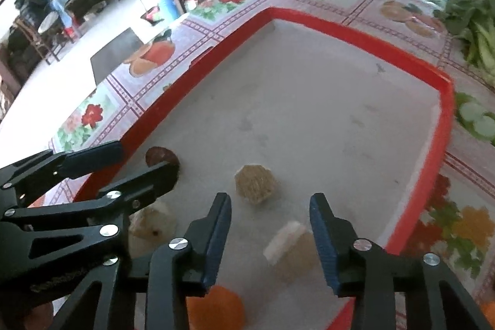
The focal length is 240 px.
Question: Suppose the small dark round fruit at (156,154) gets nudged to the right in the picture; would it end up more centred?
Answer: yes

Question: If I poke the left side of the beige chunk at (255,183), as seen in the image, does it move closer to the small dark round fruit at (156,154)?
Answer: no

